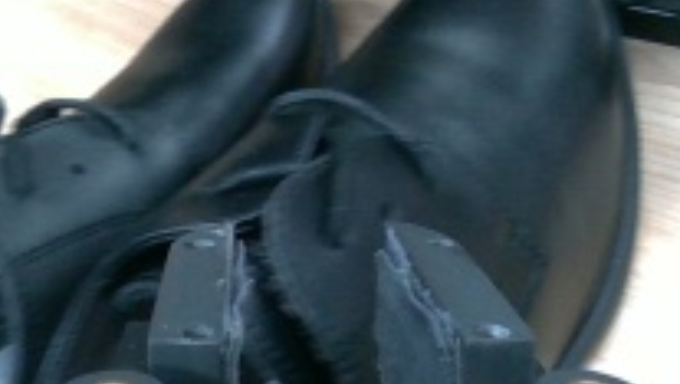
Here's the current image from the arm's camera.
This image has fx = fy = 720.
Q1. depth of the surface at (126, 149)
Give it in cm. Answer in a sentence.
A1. From the viewpoint of this photo, the surface at (126, 149) is 19.7 centimeters away.

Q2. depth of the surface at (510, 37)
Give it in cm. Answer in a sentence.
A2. From the viewpoint of this photo, the surface at (510, 37) is 20.5 centimeters away.

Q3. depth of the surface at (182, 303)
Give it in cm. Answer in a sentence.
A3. From the viewpoint of this photo, the surface at (182, 303) is 8.0 centimeters away.

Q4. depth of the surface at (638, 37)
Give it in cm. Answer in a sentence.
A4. From the viewpoint of this photo, the surface at (638, 37) is 27.4 centimeters away.

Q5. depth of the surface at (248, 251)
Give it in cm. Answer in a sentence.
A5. From the viewpoint of this photo, the surface at (248, 251) is 12.4 centimeters away.

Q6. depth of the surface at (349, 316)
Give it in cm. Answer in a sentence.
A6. From the viewpoint of this photo, the surface at (349, 316) is 12.3 centimeters away.

